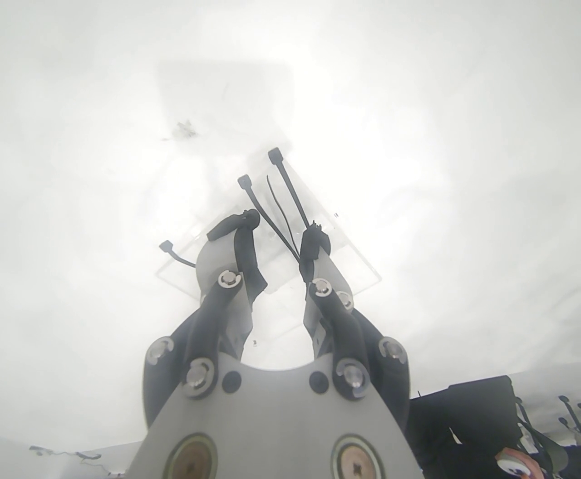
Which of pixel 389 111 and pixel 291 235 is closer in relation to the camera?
pixel 389 111

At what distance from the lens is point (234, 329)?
0.279 ft

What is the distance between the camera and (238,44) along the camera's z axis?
9.7 centimetres

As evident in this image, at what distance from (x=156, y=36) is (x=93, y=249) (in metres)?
0.145

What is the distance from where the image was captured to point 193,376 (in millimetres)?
58

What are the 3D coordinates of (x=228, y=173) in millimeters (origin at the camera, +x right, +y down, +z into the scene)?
(-32, -41, 128)

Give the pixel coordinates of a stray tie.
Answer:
(167, 246)

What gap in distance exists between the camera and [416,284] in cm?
18.6

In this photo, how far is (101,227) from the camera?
0.473ft

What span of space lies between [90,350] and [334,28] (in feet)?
1.102

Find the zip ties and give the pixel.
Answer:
(282, 172)

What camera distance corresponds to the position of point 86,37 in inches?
3.69

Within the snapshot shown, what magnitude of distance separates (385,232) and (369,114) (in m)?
0.084

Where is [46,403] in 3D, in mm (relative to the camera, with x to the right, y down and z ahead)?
(-311, 221, 269)

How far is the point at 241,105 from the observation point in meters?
0.109

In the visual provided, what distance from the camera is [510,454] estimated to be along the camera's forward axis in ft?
2.240

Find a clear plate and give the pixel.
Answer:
(358,267)

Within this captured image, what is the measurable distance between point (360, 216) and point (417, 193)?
0.040 m

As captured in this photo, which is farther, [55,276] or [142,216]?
[55,276]

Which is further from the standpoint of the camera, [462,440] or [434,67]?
[462,440]
